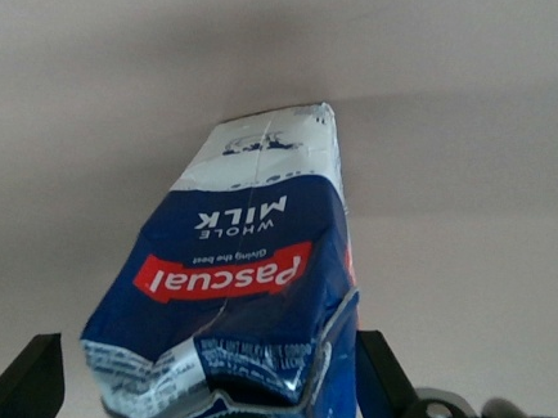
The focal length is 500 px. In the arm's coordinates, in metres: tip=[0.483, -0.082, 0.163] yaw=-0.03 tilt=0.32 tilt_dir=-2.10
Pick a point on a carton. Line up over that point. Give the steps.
Carton: at (252, 260)
Where the gripper would land: (209, 340)
Error right in the image: about 0.013 m
Error up in the image: about 0.029 m
Image right, in the arm's axes = (cos(yaw), sin(yaw)) = (cos(-0.03), sin(-0.03)) = (1.000, -0.030)
Image up, in the arm's axes = (-sin(yaw), cos(yaw)) = (0.030, 1.000)
Move = error right * image right + error up * image up = 0.013 * (1.000, -0.030) + 0.029 * (0.030, 1.000) = (0.014, 0.029) m
New position = tip + move = (0.483, -0.082) + (0.014, 0.029) = (0.497, -0.053) m
Distance to move = sqrt(0.014^2 + 0.029^2) = 0.032 m
Already lined up (within 0.02 m)? 0.032 >= 0.02, so no
